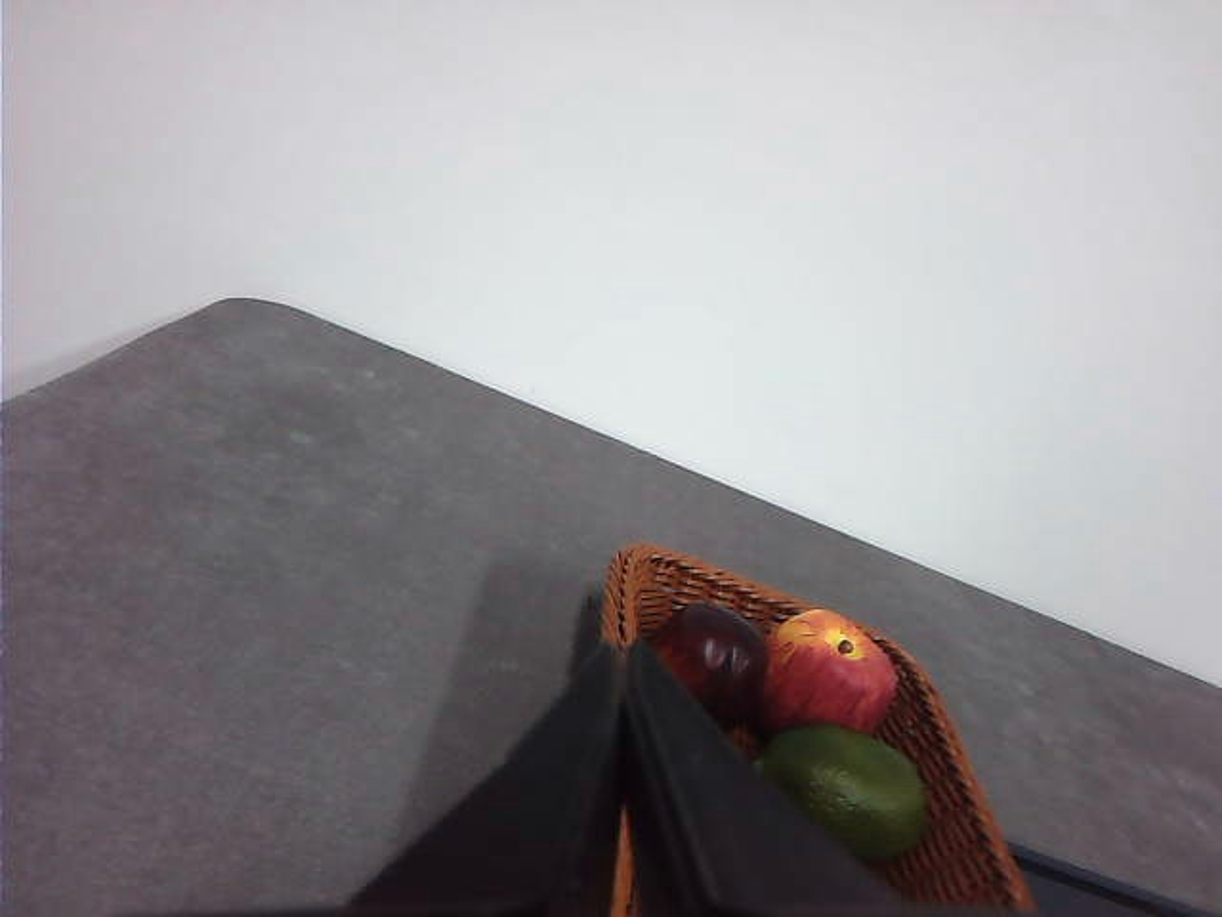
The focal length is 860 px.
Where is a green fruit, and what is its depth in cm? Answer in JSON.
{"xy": [850, 782], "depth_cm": 38.9}
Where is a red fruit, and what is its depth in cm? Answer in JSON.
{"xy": [829, 673], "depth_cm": 43.2}
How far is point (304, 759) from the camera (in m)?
0.35
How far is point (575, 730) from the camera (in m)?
0.10
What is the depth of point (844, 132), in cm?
67.7
